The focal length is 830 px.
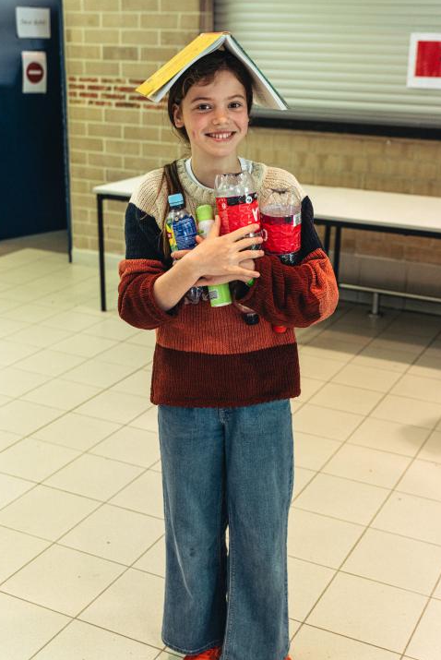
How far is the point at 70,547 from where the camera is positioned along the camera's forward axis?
2.98 meters

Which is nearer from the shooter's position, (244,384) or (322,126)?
(244,384)

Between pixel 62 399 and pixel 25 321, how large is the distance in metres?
1.30

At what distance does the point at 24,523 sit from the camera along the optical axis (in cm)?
313

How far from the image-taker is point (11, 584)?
9.08 feet

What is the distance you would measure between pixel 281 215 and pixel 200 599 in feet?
3.50

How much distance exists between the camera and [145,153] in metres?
6.25

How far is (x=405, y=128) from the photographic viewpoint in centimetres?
539

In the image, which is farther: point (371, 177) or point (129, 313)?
point (371, 177)

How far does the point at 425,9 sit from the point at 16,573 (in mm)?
4236

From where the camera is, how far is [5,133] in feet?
24.0

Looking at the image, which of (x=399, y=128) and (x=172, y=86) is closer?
(x=172, y=86)

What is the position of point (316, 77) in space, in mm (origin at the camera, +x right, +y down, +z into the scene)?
(661, -1734, 5670)

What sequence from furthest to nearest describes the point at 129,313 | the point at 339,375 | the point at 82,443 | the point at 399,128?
the point at 399,128 → the point at 339,375 → the point at 82,443 → the point at 129,313

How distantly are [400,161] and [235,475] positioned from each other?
393cm

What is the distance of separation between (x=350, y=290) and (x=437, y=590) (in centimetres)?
333

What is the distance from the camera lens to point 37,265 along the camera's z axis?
263 inches

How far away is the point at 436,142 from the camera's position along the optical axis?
5.35 metres

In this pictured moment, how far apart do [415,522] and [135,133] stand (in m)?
4.06

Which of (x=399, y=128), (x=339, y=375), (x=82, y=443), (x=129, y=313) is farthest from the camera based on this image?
(x=399, y=128)

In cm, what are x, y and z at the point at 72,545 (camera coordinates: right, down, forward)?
(-54, 78, 300)

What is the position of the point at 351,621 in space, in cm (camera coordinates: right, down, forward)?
(42, 92, 261)

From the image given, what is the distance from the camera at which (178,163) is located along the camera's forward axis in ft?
6.45
